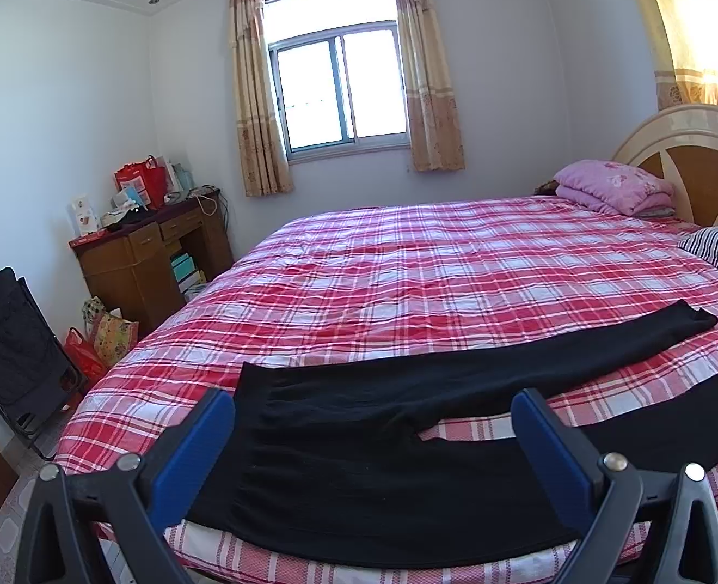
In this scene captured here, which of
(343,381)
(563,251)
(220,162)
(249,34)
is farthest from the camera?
(220,162)

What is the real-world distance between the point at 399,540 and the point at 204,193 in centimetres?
259.0

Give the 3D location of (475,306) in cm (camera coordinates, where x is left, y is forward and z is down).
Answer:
(-22.8, 62.4, 2.8)

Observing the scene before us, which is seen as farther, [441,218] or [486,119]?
[486,119]

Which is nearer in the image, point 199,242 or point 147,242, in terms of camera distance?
point 147,242

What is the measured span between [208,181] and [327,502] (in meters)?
2.797

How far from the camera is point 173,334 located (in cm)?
63.6

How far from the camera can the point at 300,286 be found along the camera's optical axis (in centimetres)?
81.3

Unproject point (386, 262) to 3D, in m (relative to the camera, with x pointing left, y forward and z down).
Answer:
(-0.073, 0.898, -0.080)

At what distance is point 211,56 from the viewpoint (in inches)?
81.45

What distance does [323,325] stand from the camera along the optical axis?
2.104 ft

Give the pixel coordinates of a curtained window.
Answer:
[336,89]

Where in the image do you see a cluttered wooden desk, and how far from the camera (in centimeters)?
(152, 261), 172.2 centimeters

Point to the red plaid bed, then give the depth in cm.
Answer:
(435, 272), 79.4 cm

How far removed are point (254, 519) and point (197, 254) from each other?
243.4cm

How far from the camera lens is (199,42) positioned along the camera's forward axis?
2.013 m

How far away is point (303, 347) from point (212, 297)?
0.369 meters

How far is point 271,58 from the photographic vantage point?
2.105 m

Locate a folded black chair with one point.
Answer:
[11,348]

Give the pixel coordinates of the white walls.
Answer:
[54, 130]

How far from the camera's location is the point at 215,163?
2.450m

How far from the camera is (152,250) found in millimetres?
1718
